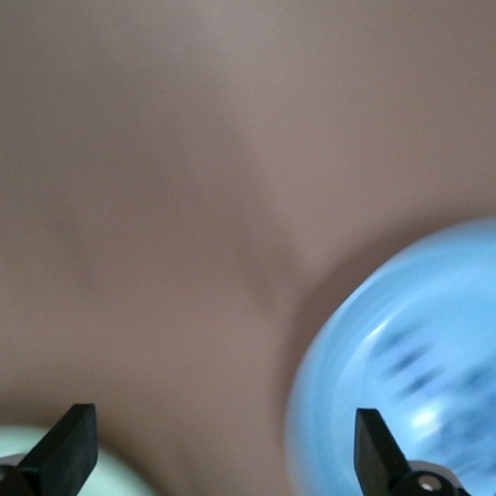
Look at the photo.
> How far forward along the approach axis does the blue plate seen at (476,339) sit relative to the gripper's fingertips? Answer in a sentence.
The axial distance from the jaws to the blue plate seen at (476,339) is 51 mm.
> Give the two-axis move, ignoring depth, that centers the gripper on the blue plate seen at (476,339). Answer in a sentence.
In its own frame, the gripper should go toward the blue plate seen at (476,339) by 118 mm right and 20 mm up.
